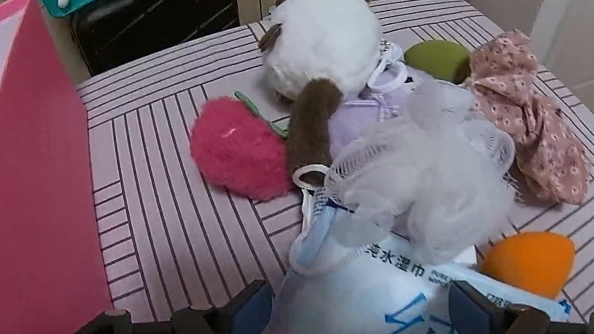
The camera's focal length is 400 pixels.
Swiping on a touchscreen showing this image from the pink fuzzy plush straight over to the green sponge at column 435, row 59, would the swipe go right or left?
Right
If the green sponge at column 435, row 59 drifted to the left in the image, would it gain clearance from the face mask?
No
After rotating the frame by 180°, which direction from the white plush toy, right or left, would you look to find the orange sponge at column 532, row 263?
Left
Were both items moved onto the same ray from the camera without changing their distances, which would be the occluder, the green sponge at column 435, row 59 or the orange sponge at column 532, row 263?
The orange sponge
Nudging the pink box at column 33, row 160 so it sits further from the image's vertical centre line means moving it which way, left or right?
Left
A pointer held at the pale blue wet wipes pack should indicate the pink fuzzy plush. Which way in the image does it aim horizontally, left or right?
Left
